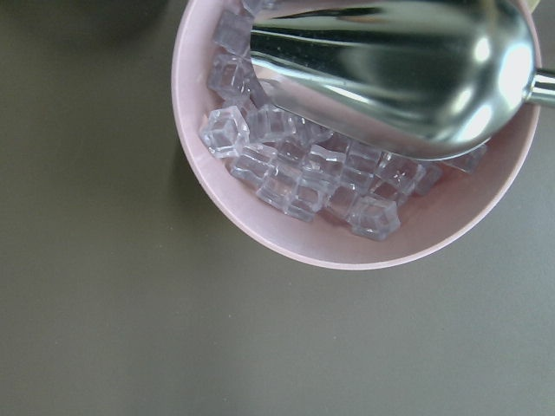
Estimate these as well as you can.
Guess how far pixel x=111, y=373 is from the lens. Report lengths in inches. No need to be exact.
13in
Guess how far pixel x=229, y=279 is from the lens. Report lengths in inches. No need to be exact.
13in
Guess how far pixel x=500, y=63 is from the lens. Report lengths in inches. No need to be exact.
8in
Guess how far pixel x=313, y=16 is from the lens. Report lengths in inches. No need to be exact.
9in
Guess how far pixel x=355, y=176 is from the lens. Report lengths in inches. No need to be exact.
10in
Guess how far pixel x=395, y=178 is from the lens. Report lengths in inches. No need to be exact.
10in
